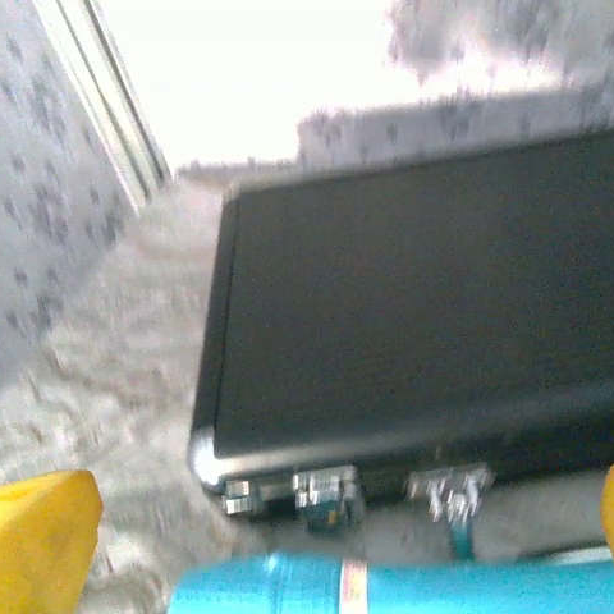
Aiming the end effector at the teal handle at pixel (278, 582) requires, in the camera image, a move down.
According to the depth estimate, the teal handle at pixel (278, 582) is 17.6 centimetres from the camera.
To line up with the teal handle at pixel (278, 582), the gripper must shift left.
